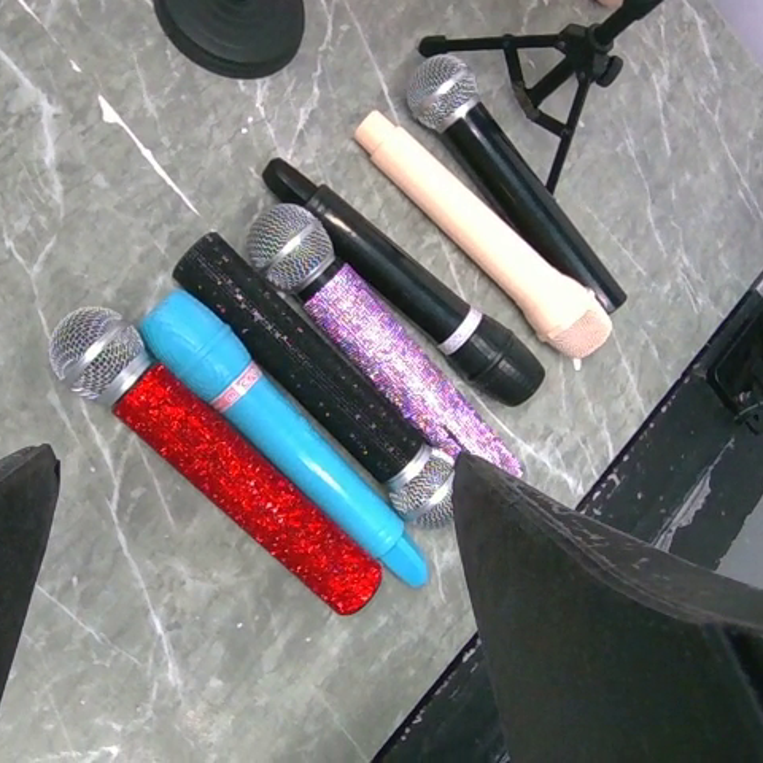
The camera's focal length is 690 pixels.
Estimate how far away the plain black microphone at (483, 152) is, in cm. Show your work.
Real size ≈ 19.0 cm
Edge pixels: (422, 64), (569, 276)
Apparent size = √((569 − 422)² + (276 − 64)²) = 258 px
Depth = focal length × real size ÷ apparent size = 690 × 19.0 ÷ 258 = 50.8 cm
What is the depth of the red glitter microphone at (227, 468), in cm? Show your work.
Real size ≈ 23.5 cm
Edge pixels: (60, 322), (372, 595)
Apparent size = √((372 − 60)² + (595 − 322)²) = 415 px
Depth = focal length × real size ÷ apparent size = 690 × 23.5 ÷ 415 = 39.1 cm
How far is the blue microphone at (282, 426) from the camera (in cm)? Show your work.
Real size ≈ 22.6 cm
Edge pixels: (155, 306), (424, 561)
Apparent size = √((424 − 155)² + (561 − 306)²) = 371 px
Depth = focal length × real size ÷ apparent size = 690 × 22.6 ÷ 371 = 42.0 cm
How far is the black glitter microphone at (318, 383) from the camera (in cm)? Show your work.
Real size ≈ 3.9 cm
Edge pixels: (300, 403), (343, 359)
Apparent size = √((343 − 300)² + (403 − 359)²) = 62 px
Depth = focal length × real size ÷ apparent size = 690 × 3.9 ÷ 62 = 43.4 cm
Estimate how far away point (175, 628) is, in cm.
39.4
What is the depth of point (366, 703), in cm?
42.2
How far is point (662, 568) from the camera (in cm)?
8.5
